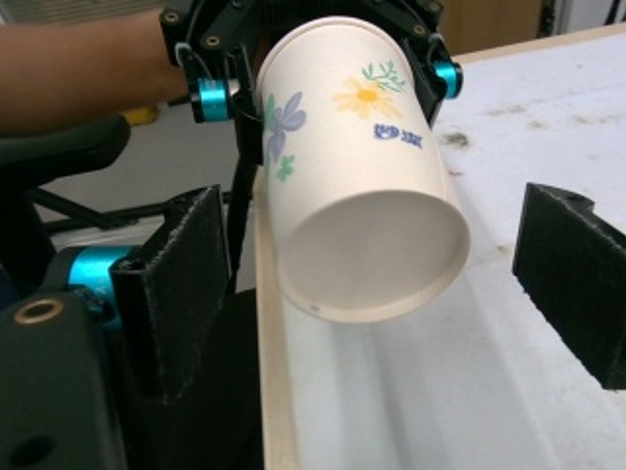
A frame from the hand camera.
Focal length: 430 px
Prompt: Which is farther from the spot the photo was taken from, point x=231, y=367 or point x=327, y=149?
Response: Point x=231, y=367.

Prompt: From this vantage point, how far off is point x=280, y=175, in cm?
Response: Approximately 11.7cm.

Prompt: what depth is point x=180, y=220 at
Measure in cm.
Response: Approximately 8.9cm.

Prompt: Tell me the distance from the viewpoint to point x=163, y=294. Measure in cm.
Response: Approximately 7.7cm.

